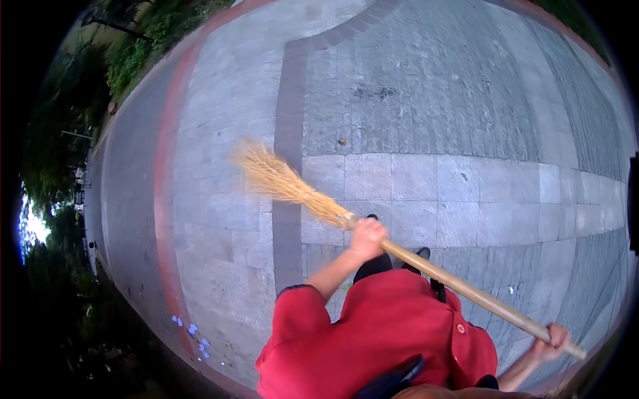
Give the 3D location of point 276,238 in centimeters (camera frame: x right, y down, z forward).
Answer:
(-41.1, 26.3, 150.7)

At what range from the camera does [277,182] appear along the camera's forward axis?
2.787 ft

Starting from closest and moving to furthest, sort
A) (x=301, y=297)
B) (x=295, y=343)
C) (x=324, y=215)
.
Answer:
(x=295, y=343) → (x=301, y=297) → (x=324, y=215)

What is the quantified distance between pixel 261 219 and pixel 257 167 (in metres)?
0.723

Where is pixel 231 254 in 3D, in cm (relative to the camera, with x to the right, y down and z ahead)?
(-90.5, 46.3, 166.7)

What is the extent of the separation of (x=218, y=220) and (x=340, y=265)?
164.4 centimetres

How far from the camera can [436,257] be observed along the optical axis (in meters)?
1.158

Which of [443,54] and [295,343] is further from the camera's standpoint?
[443,54]

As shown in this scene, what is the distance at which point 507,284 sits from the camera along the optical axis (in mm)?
953

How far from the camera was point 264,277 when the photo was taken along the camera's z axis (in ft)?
5.233

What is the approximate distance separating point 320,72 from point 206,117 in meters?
1.299

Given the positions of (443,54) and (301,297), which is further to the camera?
(443,54)

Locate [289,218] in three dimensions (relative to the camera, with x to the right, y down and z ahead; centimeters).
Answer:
(-29.9, 10.5, 146.1)

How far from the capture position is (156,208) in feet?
7.310

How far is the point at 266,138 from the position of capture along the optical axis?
150.8cm

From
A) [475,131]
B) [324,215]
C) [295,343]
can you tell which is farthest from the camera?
[475,131]

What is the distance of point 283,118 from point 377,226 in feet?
4.246

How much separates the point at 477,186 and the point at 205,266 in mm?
2494

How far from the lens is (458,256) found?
110.7 centimetres

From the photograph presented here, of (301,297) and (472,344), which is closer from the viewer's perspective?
(472,344)

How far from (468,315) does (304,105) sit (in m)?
2.014

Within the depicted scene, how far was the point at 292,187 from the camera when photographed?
0.773 metres

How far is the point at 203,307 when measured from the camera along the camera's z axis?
6.145 feet
